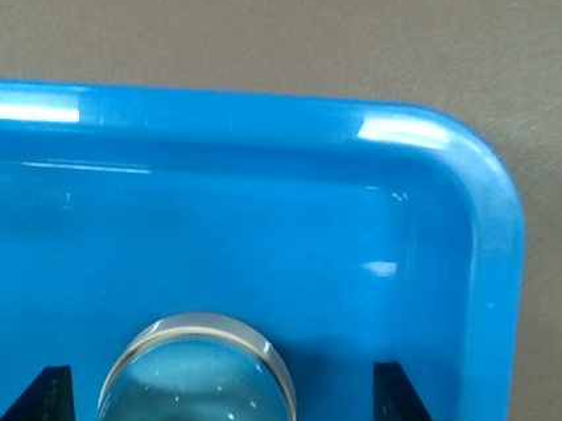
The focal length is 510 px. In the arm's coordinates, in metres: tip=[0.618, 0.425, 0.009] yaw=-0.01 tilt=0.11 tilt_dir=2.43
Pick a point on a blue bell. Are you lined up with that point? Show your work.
Blue bell: at (197, 409)
Going straight down, the gripper lands at: (222, 372)
Error right in the image ≈ -0.003 m
Error up in the image ≈ -0.001 m
Image right, in the arm's axes = (cos(yaw), sin(yaw)) = (cos(-0.01), sin(-0.01)) = (1.000, -0.010)
Image up, in the arm's axes = (-sin(yaw), cos(yaw)) = (0.010, 1.000)
Move = error right × image right + error up × image up = -0.003 × (1.000, -0.010) + (-0.001) × (0.010, 1.000) = (-0.003, -0.001) m
Target = tip + move = (0.618, 0.425) + (-0.003, -0.001) = (0.615, 0.424) m
Distance to move = √((-0.003)² + (-0.001)²) = 0.003 m
Lined up (within 0.02 m)? 0.003 < 0.02, so yes
